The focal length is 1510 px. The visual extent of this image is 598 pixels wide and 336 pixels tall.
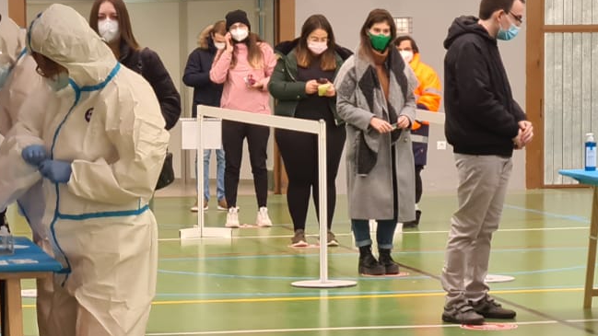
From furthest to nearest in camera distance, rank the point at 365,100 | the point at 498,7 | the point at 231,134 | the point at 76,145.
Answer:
the point at 231,134 → the point at 365,100 → the point at 498,7 → the point at 76,145

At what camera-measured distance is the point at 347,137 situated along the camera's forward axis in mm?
9670

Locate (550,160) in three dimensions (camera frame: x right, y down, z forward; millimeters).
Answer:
(2691, -76, 16449)

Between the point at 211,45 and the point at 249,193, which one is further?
the point at 249,193

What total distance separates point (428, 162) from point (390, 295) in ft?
24.9

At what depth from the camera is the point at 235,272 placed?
32.5 feet

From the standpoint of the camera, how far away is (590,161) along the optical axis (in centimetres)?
918

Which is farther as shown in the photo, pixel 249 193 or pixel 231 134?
pixel 249 193

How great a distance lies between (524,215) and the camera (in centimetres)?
1361

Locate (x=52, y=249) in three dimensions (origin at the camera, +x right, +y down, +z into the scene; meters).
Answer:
(-0.80, 0.26, 4.87)

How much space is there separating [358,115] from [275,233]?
123 inches

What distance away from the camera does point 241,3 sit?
17443 millimetres

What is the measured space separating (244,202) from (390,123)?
222 inches

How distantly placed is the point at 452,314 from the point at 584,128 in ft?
29.5

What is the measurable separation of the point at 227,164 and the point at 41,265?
27.4 ft

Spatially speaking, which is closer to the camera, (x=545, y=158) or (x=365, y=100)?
(x=365, y=100)

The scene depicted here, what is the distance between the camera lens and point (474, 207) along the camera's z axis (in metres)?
7.59

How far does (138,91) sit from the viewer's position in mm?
4721

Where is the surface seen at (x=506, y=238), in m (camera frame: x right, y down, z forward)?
(1.59, 0.55, 11.79)

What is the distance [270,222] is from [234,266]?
8.97 feet

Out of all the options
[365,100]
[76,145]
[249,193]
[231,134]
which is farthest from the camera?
[249,193]

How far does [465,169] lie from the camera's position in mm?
7644

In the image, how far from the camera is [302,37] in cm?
1112
